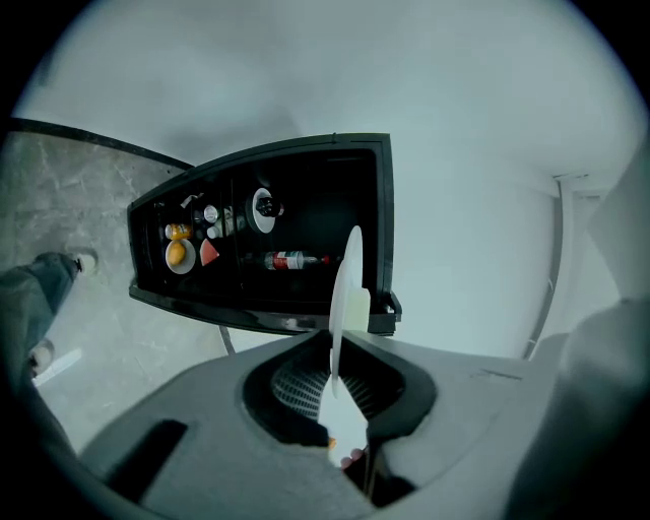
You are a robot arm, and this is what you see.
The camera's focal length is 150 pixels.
**Question:** Does the spot at <248, 324> appear closer to the camera than the spot at <305, 221> in this picture? Answer in JSON.
**Answer:** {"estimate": true}

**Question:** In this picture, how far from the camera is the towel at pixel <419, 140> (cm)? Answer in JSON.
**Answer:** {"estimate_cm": null}

**Question:** Taking depth into account, what's the distance between the spot at <460, 320> and the spot at <337, 143> (cm)? Answer in JSON.
**Answer:** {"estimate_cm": 105.7}

